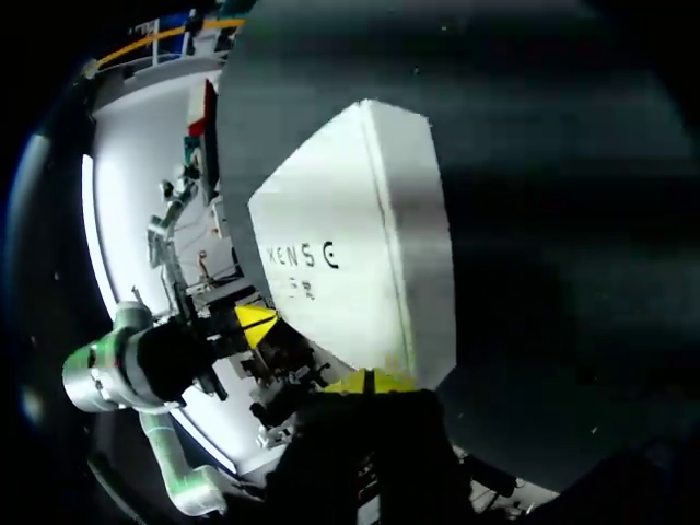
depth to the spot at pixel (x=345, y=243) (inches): 4
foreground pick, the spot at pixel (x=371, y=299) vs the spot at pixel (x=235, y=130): spot at pixel (x=371, y=299)
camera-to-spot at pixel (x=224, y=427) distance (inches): 97
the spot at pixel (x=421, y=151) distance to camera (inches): 3
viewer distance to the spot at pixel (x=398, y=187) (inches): 3
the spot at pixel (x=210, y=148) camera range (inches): 35
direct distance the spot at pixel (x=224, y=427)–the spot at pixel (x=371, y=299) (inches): 153
